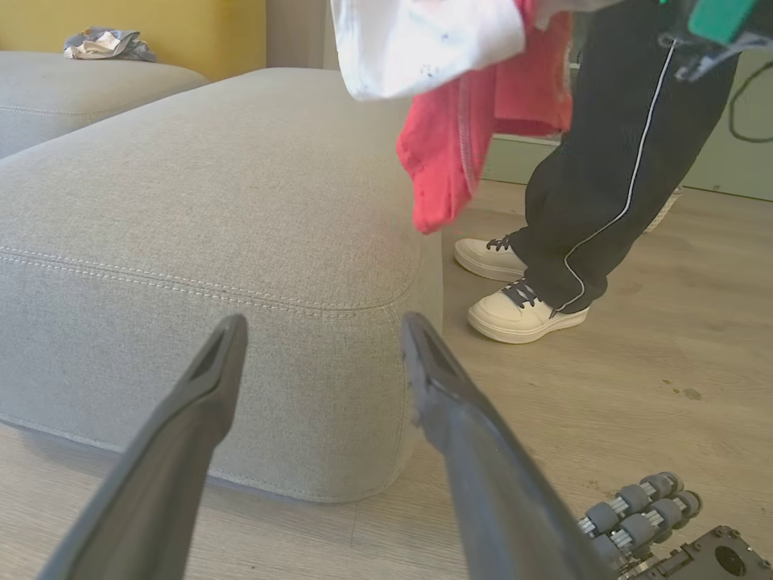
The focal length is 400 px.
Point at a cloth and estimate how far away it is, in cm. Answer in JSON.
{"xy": [100, 43], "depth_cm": 92.5}
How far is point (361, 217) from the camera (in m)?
0.375
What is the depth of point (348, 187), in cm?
41.1
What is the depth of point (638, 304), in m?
0.946
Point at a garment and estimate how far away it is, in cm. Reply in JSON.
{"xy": [644, 119], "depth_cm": 54.8}
